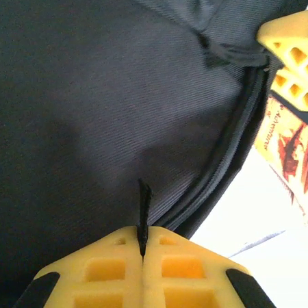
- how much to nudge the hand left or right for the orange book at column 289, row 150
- right by 15.9 centimetres
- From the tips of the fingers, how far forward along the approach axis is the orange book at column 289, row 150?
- 18.2 centimetres
